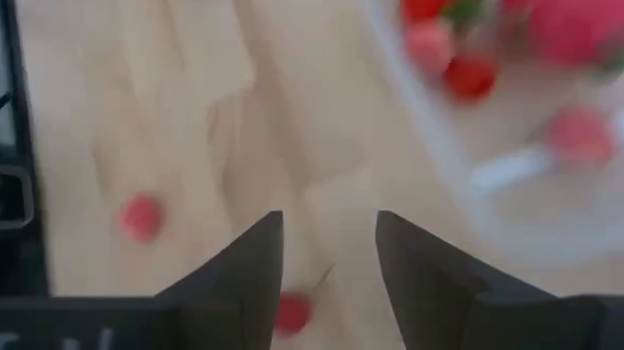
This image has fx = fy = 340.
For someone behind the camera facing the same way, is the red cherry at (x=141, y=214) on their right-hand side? No
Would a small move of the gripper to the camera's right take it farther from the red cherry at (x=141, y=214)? Yes
